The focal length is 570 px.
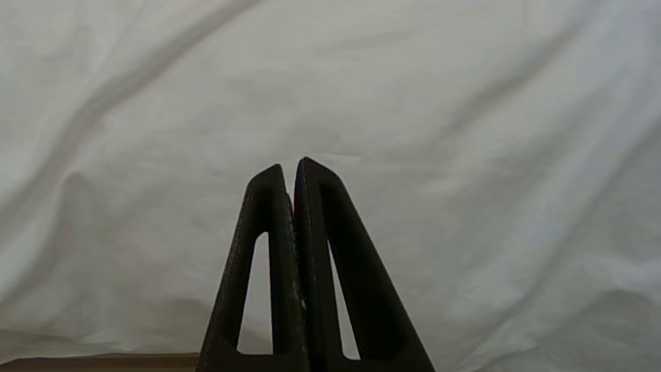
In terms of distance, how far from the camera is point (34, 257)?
0.962ft

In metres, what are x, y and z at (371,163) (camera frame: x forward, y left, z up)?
(0.292, -0.019, 0.011)

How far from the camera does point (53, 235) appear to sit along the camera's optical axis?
0.294 metres

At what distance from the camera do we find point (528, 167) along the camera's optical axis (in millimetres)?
323

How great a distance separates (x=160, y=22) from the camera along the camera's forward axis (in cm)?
29.0

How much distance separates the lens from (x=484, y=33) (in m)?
0.308

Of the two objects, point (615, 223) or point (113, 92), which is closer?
point (113, 92)

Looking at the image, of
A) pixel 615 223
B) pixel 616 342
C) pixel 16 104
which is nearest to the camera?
pixel 16 104

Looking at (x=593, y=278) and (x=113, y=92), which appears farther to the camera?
(x=593, y=278)

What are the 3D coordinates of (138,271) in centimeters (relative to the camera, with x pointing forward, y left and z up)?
(31.1, 10.8, -4.9)

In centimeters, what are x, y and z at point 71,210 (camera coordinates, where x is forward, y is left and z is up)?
(28.9, 13.8, -1.3)

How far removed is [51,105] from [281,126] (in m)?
0.120

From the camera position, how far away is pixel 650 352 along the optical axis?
0.371 metres

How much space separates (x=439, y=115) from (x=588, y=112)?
3.39 inches

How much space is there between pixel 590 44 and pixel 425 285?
0.501 feet

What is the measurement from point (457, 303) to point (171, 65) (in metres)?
0.204

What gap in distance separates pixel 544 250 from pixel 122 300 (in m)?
0.248

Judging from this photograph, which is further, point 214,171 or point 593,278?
point 593,278

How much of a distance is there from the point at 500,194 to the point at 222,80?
15.8cm

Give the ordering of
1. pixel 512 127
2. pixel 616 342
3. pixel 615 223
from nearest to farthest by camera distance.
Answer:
pixel 512 127
pixel 615 223
pixel 616 342

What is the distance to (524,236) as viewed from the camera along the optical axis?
337mm

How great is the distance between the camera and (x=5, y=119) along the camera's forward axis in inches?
10.97

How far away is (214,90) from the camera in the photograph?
28.5 centimetres
